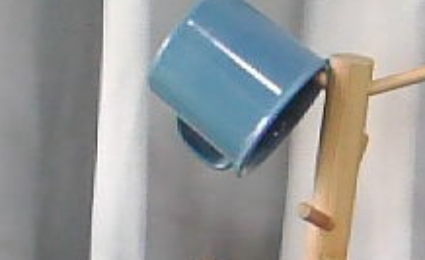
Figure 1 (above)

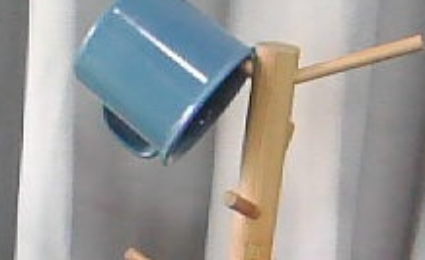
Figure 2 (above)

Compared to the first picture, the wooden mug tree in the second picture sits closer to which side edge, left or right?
left
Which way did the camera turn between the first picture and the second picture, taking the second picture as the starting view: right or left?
left
